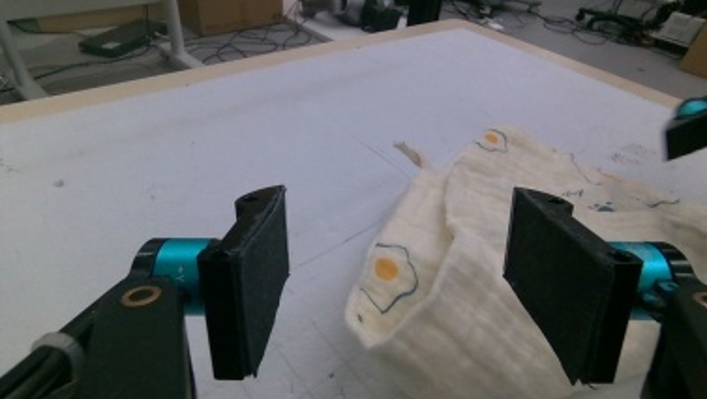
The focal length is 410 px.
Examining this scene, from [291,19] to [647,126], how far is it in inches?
93.97

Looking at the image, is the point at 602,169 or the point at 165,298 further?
the point at 602,169

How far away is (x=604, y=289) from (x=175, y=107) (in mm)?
334

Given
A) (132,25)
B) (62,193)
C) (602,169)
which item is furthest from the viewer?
(132,25)

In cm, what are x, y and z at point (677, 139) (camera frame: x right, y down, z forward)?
(18.1, -3.4, 22.3)

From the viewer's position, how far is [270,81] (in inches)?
14.98

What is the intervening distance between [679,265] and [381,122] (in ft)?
0.916

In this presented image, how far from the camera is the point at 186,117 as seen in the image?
12.53 inches

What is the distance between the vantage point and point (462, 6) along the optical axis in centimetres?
318.6

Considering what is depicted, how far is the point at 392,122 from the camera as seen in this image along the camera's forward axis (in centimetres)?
34.1

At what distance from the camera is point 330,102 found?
0.358 meters

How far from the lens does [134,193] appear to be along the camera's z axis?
0.803 feet

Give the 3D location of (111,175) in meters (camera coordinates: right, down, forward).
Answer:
(-0.153, -0.016, 0.257)

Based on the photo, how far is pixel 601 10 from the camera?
335.4 cm

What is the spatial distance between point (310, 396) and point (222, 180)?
0.151m

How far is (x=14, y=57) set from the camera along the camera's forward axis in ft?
4.622

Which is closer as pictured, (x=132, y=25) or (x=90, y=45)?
(x=90, y=45)

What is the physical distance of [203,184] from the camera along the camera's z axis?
25.8 centimetres

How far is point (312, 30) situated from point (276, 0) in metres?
0.269

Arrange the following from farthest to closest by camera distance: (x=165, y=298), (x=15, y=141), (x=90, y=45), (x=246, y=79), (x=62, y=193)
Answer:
1. (x=90, y=45)
2. (x=246, y=79)
3. (x=15, y=141)
4. (x=62, y=193)
5. (x=165, y=298)

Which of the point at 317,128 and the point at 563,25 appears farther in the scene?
the point at 563,25

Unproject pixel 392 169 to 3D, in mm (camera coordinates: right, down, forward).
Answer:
(28, -21, 288)

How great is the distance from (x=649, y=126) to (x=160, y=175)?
42.9 centimetres
